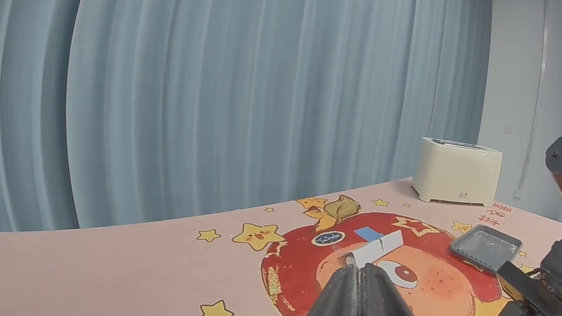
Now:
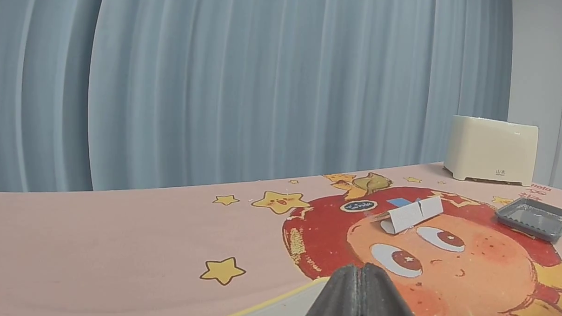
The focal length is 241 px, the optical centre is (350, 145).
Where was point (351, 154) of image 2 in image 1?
[324, 165]
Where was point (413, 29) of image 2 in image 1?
[390, 37]
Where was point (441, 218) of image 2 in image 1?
[401, 250]
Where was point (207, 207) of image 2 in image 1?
[192, 245]
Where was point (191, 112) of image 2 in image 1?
[168, 125]
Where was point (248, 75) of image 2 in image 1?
[224, 87]
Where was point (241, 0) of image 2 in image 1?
[217, 11]
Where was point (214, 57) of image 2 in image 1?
[190, 70]
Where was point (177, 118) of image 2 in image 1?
[154, 132]
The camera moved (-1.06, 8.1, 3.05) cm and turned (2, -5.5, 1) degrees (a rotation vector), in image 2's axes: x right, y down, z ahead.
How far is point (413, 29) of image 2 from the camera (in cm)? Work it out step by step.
Same point in image 1: (390, 37)
Lens distortion: too large to triangulate
Estimated depth ≈ 126.0 cm
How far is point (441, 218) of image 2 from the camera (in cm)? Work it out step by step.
Same point in image 1: (401, 250)
Lens distortion: too large to triangulate
Estimated depth ≈ 34.1 cm
